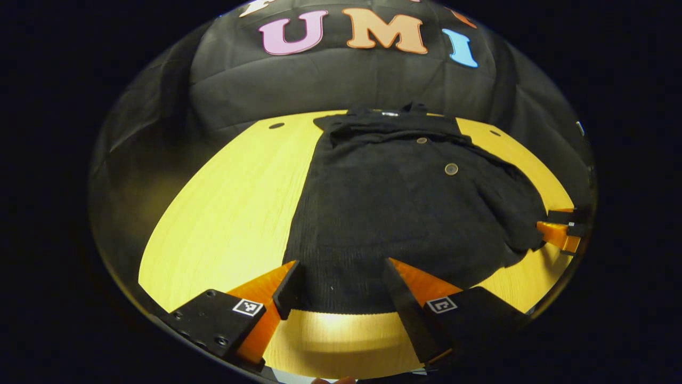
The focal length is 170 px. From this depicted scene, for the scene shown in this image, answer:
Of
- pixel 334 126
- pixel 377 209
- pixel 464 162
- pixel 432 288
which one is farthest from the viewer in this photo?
pixel 334 126

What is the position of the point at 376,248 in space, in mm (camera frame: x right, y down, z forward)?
(34, 60, 151)

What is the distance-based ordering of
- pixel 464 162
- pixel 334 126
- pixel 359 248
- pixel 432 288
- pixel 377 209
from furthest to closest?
pixel 334 126, pixel 464 162, pixel 377 209, pixel 359 248, pixel 432 288

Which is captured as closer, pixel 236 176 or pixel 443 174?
pixel 443 174

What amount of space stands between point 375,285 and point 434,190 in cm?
15.1

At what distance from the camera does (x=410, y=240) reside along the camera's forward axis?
153 millimetres

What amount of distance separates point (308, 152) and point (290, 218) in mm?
169

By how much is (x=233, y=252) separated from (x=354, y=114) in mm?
452

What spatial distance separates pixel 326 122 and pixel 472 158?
358 millimetres

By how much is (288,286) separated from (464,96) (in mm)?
913

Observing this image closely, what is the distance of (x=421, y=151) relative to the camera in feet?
0.868

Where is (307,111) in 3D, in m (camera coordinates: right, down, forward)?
(-0.134, -0.371, 0.593)

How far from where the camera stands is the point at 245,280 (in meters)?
0.128

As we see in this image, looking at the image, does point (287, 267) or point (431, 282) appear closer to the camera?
point (431, 282)

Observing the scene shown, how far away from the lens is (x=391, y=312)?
0.346 ft

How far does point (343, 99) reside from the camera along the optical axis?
559 mm

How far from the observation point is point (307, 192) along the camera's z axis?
0.219m

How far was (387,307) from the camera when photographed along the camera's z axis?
109 millimetres

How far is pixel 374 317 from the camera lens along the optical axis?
10.4 cm

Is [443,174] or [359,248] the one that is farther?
[443,174]

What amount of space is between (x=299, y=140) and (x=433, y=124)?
31.1cm

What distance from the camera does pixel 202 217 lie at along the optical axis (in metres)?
0.190

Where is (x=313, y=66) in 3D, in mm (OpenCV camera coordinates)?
(-104, -540, 457)
